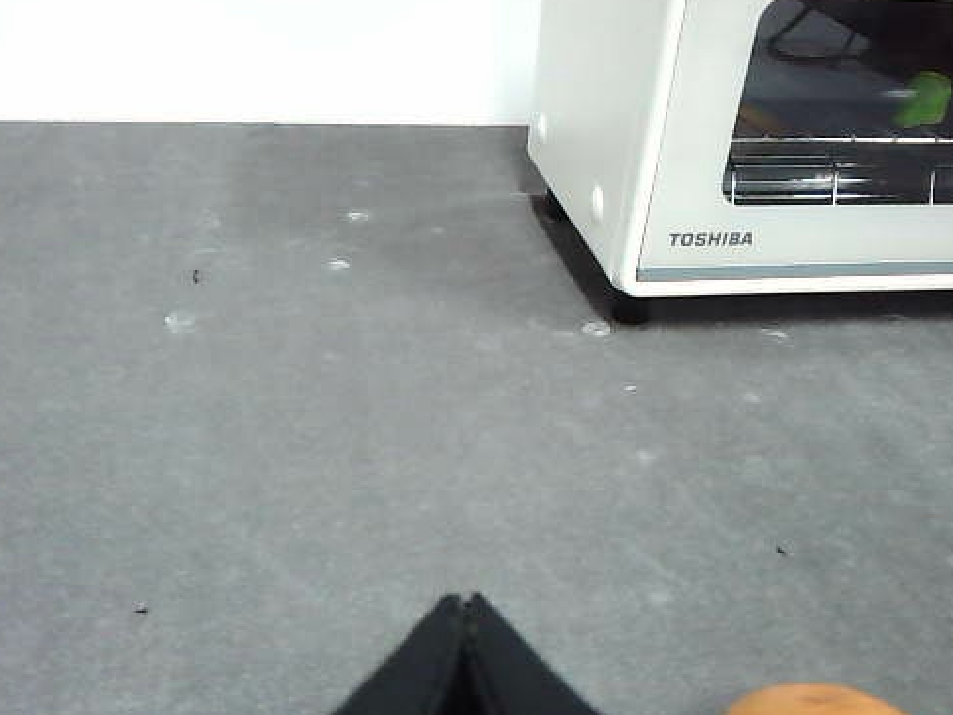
The sideways and vertical offset from the gripper's axis to the oven @ (605, 91) is 69 mm right and 79 mm up.
The forward distance from the fingertips along the tool axis to the oven @ (605, 91) is 363 mm.
